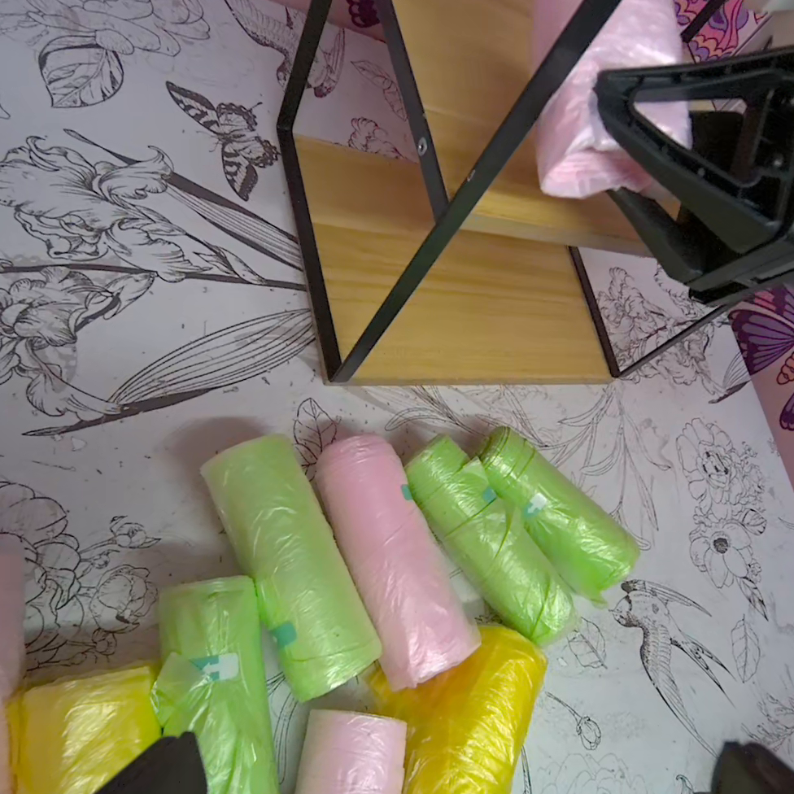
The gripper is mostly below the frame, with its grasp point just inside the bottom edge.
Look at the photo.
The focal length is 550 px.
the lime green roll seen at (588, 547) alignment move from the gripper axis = Right 91 mm / down 143 mm
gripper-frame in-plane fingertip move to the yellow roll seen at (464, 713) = Right 1 mm / down 172 mm
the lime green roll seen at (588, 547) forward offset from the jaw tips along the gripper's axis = 266 mm
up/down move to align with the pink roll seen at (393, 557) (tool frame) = Down 102 mm
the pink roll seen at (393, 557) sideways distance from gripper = Left 41 mm
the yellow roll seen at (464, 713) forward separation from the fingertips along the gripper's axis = 155 mm
